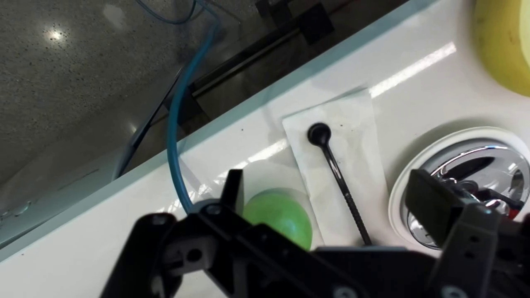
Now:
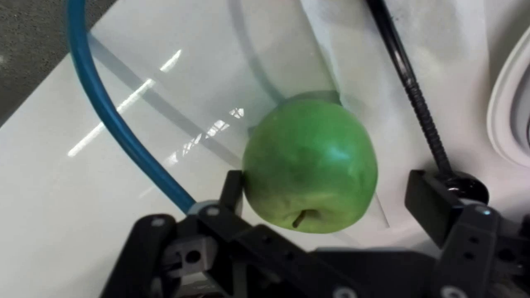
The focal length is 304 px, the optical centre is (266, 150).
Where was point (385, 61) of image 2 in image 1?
[334, 181]
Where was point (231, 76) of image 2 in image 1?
[251, 183]
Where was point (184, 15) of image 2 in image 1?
[233, 153]
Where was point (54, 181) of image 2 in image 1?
[118, 241]
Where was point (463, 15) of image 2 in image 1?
[370, 164]
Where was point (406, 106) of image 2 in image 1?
[345, 205]
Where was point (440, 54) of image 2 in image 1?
[361, 180]
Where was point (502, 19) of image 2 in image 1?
[389, 167]
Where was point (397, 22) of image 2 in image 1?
[339, 164]
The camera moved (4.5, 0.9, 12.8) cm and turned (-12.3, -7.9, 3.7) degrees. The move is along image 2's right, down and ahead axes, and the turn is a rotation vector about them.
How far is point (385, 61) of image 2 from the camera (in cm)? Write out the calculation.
Match in image 1: (334, 181)
Lens distortion: small
Without the rotation = (334, 181) rotated by (12.3, 7.9, -3.7) degrees = (380, 109)
Disparity in y = 109 - 61 = 48 px
Pixels from centre = 109 - 150 = -41 px
Depth = (focal length * move down - pixels from centre * move ahead) / disparity = (304 * 0.9 - (-41) * 12.8) / 48 = (273.6 - (-524.8)) / 48 = 798.4 / 48 = 16.6 cm
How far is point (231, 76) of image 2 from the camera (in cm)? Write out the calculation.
Match in image 1: (251, 183)
Lens distortion: small
Without the rotation = (251, 183) rotated by (12.3, 7.9, -3.7) degrees = (293, 117)
Disparity in x = 293 - 231 = 62 px
Pixels from centre = 293 - 266 = 27 px
Depth = (focal length * move right - pixels from centre * move ahead) / disparity = (304 * 4.5 - 27 * 12.8) / 62 = (1368 - 345.6) / 62 = 1022.4 / 62 = 16.5 cm
